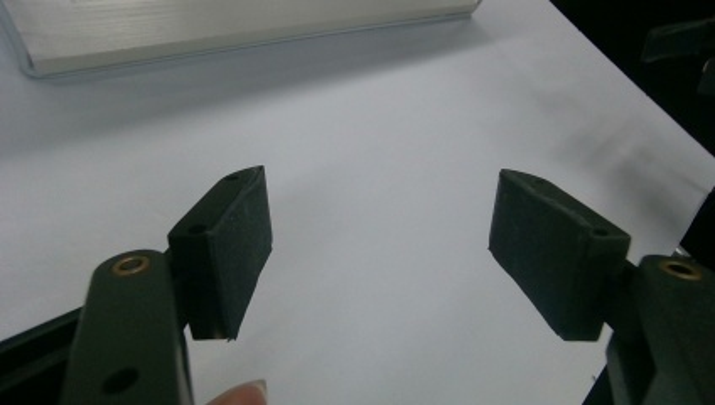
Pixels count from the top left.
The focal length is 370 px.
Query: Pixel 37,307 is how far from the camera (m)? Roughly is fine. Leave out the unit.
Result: 0.14
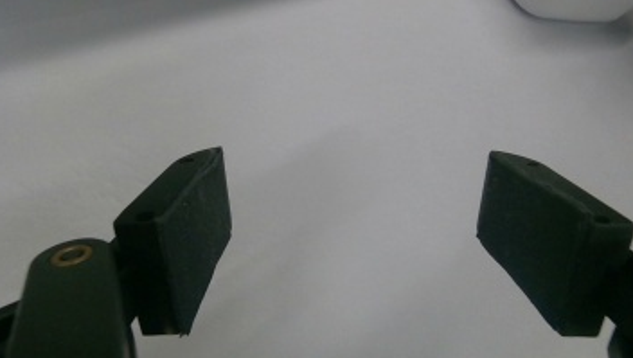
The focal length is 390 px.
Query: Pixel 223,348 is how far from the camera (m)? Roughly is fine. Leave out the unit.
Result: 0.14
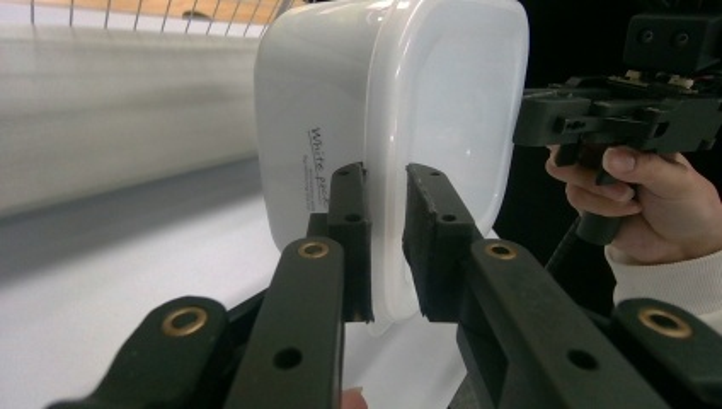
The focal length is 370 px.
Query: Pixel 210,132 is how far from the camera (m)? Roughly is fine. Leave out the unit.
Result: 0.34
